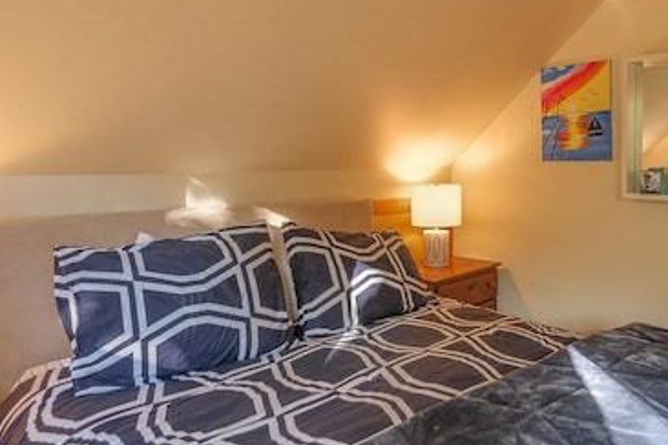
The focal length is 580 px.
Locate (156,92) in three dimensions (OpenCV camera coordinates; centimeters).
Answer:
(-62, -46, 213)

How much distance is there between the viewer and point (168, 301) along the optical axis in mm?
1816

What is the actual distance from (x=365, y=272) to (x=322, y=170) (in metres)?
0.91

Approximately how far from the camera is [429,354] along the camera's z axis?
1805 millimetres

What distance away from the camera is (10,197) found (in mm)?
2189

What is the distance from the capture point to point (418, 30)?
2.41 metres

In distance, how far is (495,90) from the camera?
3072mm

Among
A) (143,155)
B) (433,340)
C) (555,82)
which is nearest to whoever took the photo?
(433,340)

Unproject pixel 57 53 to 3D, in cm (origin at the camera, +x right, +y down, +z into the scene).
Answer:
(-82, -51, 185)

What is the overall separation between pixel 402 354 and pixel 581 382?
58cm

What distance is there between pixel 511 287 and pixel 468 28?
155 cm

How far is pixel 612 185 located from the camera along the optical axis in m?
2.80

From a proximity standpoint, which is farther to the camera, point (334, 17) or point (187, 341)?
point (334, 17)

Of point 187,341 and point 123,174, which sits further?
point 123,174

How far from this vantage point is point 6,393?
204cm

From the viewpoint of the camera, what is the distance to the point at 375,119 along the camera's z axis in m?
2.86

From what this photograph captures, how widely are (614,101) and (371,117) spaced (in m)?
1.23

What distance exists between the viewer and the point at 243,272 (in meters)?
1.98

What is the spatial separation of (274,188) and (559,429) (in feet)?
6.22

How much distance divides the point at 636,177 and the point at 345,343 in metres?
1.74

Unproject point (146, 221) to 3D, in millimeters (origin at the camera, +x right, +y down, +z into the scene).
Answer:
(-703, -9, 2353)

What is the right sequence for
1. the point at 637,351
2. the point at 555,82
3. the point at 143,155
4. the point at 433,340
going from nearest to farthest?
1. the point at 637,351
2. the point at 433,340
3. the point at 143,155
4. the point at 555,82

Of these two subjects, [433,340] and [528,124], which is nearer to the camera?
[433,340]
